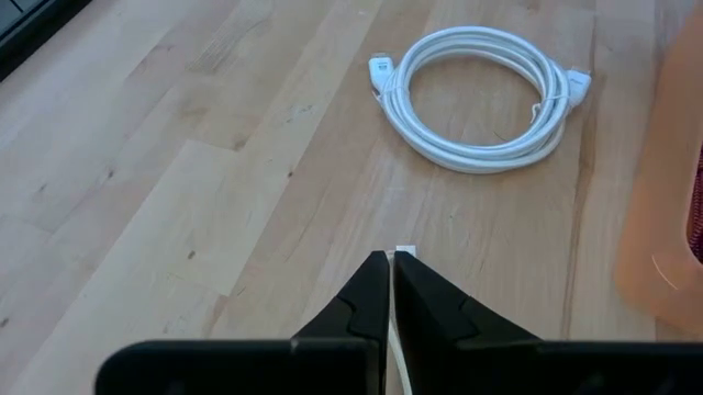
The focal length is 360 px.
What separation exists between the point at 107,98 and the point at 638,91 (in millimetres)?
437

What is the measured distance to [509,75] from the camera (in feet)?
0.948

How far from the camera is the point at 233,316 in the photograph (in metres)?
0.212

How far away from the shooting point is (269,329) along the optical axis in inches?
8.16

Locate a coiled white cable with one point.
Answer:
[477,99]

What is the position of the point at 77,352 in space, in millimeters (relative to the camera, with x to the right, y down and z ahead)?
(-163, 90, 208)

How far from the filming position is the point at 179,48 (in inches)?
13.03

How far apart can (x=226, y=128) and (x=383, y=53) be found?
5.87 inches

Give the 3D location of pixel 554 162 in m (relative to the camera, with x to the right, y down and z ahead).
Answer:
(0.140, -0.027, 0.248)

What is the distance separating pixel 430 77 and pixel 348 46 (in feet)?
0.263

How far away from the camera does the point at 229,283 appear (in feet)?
0.728

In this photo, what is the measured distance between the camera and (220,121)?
0.938ft

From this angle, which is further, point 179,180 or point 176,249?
point 179,180

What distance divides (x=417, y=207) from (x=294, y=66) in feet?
0.560

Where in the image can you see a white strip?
(397, 351)

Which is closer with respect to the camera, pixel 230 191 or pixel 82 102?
pixel 230 191

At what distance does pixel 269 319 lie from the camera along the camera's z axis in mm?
210

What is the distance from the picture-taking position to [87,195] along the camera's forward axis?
0.260 metres
